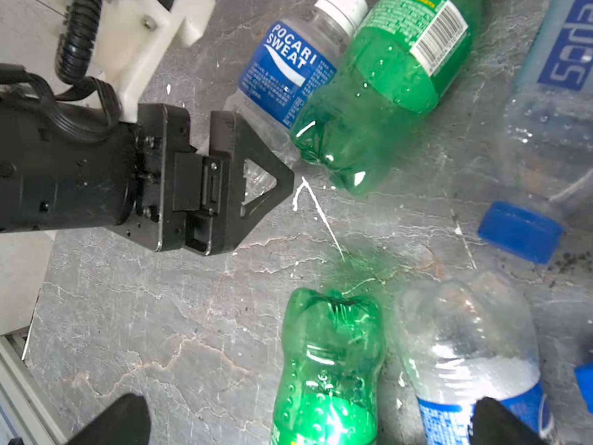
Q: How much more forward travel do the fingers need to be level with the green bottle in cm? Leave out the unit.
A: 12.1
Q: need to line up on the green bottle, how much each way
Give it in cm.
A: right: 4.4; up: 7.2
